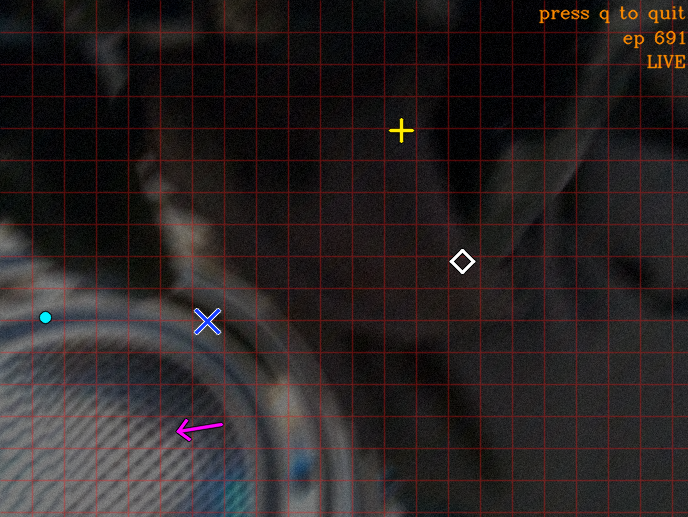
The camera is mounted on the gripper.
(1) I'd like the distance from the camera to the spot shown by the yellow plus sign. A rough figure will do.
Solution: ~6 centimeters.
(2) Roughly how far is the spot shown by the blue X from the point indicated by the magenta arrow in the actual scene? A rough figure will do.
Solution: ~11 centimeters.
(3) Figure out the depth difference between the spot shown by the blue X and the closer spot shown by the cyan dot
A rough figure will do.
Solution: ~7 centimeters.
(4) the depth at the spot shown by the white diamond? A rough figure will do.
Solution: ~7 centimeters.
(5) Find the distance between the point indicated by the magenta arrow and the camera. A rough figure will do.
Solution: ~44 centimeters.
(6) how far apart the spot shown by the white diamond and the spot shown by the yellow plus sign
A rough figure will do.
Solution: ~2 centimeters.
